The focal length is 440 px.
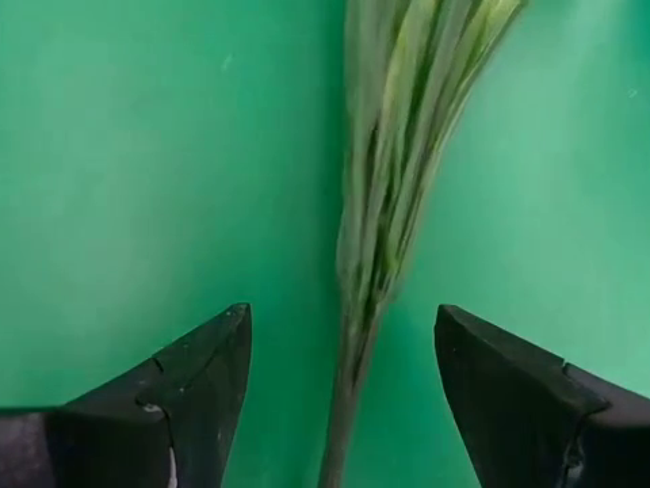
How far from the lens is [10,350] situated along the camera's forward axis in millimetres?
107

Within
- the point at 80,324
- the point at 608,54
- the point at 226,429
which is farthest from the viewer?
the point at 608,54

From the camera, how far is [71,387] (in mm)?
110

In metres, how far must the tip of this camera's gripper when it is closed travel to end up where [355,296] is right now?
0.013

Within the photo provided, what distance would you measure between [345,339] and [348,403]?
0.017 m

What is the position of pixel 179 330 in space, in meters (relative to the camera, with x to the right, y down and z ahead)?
(-0.040, 0.023, 0.118)

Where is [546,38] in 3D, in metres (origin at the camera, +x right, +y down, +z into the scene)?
(0.079, -0.073, 0.160)

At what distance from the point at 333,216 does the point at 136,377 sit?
0.258ft

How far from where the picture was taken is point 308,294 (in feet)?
0.419

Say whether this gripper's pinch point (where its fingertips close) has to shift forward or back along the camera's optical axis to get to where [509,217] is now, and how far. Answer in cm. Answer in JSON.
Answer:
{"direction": "forward", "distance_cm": 3.7}

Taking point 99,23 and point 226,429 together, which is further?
point 99,23

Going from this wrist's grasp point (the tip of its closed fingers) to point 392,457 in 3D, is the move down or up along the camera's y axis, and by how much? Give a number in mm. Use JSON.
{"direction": "down", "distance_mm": 42}

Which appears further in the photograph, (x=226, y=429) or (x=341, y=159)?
(x=341, y=159)

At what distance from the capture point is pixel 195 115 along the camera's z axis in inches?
4.96

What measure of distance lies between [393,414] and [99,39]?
0.137 metres

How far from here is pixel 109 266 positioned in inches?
4.54

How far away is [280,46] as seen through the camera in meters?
0.135

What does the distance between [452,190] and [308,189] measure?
0.047 meters

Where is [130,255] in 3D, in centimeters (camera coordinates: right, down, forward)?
(-5.3, 0.3, 11.7)

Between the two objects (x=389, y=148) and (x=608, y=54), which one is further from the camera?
(x=608, y=54)

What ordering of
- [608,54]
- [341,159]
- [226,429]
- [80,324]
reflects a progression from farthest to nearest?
[608,54], [341,159], [80,324], [226,429]

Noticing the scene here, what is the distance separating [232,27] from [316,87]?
0.031 meters

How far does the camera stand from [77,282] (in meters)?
0.113

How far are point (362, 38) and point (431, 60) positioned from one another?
0.067ft

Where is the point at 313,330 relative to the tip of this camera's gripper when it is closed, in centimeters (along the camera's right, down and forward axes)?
(-0.9, 0.5, 1.7)

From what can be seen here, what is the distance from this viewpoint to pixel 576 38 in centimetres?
16.2

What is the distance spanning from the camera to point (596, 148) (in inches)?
6.22
